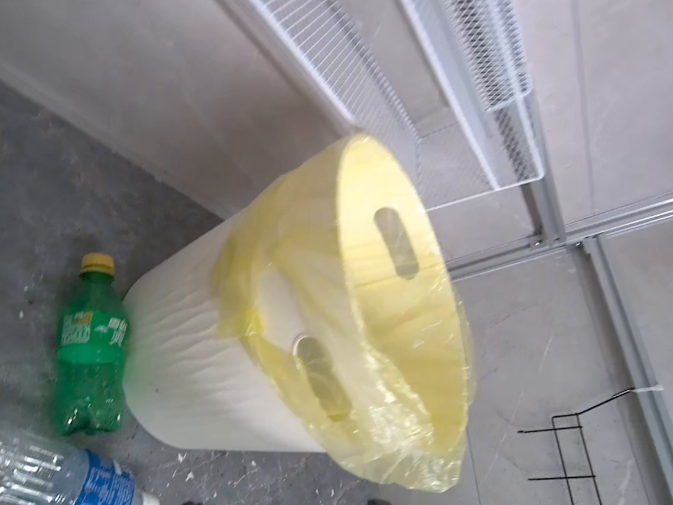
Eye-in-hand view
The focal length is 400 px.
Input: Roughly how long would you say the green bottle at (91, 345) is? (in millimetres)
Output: ~161 millimetres
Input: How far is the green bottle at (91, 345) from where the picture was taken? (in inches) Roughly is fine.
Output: ~14 inches
